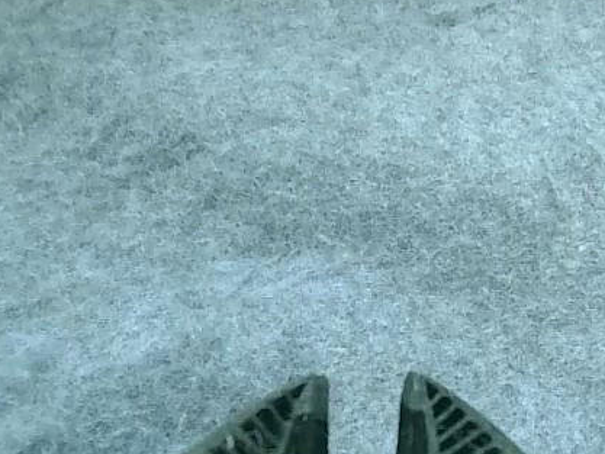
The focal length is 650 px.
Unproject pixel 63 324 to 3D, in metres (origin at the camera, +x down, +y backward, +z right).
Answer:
(0.032, -0.224, -0.078)

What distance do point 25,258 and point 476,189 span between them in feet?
0.525

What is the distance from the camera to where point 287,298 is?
22.6cm

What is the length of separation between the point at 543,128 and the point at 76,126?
177mm

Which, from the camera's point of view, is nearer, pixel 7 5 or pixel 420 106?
pixel 420 106

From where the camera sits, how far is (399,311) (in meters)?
0.226

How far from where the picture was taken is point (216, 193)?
244mm

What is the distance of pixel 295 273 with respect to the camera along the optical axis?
231 mm

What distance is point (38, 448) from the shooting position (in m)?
0.205

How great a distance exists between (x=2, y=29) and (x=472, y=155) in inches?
7.36

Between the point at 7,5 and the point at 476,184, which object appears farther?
the point at 7,5

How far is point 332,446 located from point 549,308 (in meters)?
0.090

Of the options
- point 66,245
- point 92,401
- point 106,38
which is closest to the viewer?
point 92,401

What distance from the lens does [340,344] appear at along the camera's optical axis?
21.9 cm

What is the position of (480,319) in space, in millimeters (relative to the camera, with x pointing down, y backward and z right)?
(33, -224, 63)

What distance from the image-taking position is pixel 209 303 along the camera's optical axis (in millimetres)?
226

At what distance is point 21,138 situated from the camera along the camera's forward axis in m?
0.254

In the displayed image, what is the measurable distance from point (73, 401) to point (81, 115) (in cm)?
10.6

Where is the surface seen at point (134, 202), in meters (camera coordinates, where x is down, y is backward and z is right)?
(-0.009, -0.244, -0.060)

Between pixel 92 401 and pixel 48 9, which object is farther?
pixel 48 9

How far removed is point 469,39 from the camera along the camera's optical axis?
0.904 feet

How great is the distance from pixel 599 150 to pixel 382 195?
89 mm

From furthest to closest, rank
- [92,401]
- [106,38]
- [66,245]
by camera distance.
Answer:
[106,38] > [66,245] > [92,401]
